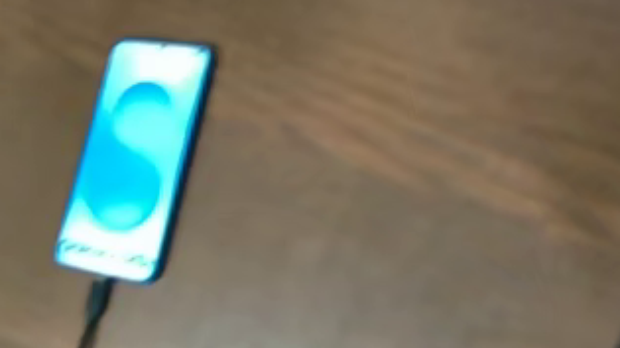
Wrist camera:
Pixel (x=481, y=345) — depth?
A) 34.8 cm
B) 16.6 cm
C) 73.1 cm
A
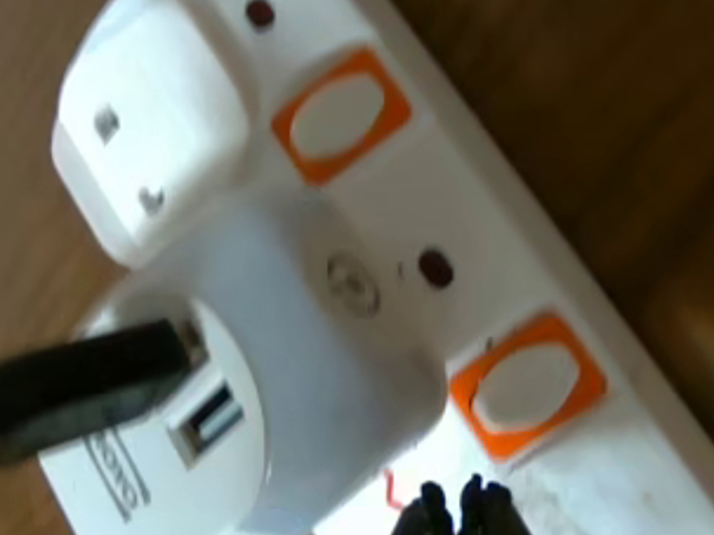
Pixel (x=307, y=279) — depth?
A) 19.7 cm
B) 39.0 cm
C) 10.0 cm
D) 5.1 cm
C
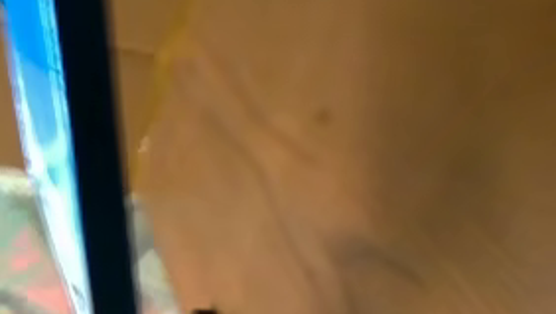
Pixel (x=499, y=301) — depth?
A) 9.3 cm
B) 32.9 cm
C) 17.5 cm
B
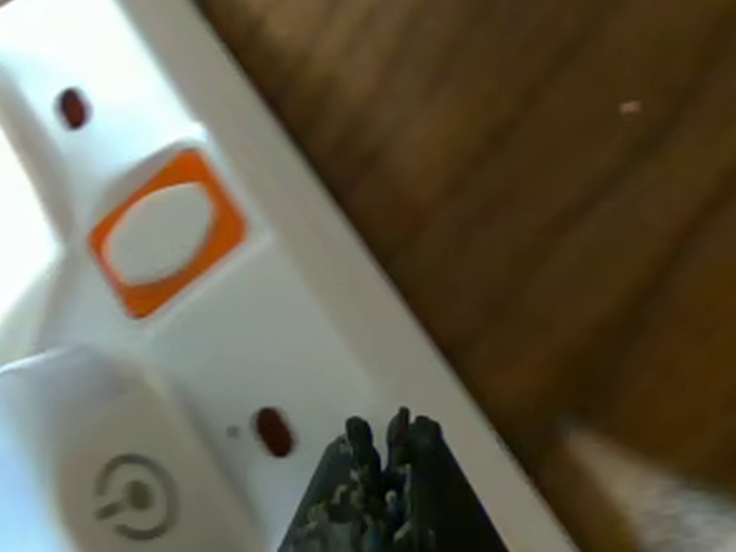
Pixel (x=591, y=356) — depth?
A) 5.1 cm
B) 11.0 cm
B
